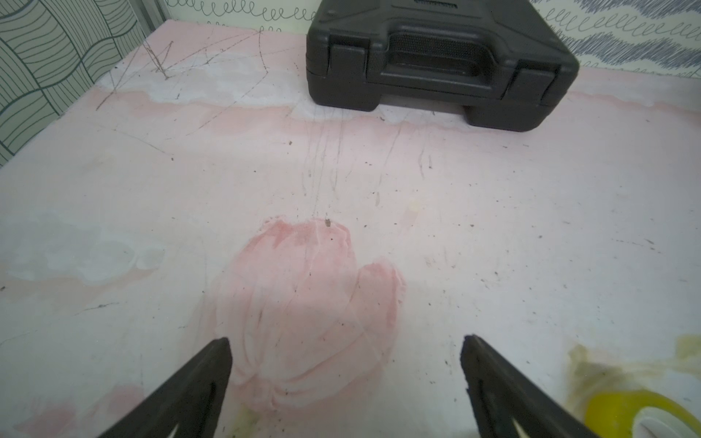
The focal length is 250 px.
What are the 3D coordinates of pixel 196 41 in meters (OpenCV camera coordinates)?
(-0.190, -0.203, 0.311)

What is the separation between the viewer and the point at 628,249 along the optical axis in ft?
0.591

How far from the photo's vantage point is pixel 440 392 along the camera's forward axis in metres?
0.127

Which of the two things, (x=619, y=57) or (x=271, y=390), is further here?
(x=619, y=57)

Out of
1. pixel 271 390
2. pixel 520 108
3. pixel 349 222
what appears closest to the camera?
pixel 271 390

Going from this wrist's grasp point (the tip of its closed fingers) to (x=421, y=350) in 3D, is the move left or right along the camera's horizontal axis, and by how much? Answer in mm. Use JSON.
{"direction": "right", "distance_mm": 42}

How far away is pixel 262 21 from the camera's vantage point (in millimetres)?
369

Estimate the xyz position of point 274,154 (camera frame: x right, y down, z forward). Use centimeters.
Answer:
(-6.2, -4.7, 21.3)

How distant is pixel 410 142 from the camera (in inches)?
9.09

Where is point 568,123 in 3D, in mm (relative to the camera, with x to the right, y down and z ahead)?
(237, -90, 262)

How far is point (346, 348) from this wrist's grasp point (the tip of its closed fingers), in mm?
45

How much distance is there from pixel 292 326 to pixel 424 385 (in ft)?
0.249

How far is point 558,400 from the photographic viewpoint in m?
0.128

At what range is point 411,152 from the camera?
0.734 ft

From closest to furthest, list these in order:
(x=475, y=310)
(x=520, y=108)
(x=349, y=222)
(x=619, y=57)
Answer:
(x=475, y=310) < (x=349, y=222) < (x=520, y=108) < (x=619, y=57)

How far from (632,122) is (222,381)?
42.8 cm

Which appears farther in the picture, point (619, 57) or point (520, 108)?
point (619, 57)

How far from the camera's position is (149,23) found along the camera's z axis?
1.165 feet

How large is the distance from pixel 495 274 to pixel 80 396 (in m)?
0.237

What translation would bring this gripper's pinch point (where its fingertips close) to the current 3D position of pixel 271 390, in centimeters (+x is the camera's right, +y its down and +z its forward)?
(-3.8, 3.3, 2.9)

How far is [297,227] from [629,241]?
0.247 m

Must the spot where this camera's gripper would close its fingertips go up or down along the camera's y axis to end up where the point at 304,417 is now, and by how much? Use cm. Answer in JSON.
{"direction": "down", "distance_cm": 4.2}

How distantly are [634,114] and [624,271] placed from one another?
0.732 ft

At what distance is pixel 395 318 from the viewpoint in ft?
0.478

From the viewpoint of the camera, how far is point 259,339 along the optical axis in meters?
0.136

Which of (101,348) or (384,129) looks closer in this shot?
(101,348)

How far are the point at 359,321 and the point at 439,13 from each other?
26.8cm
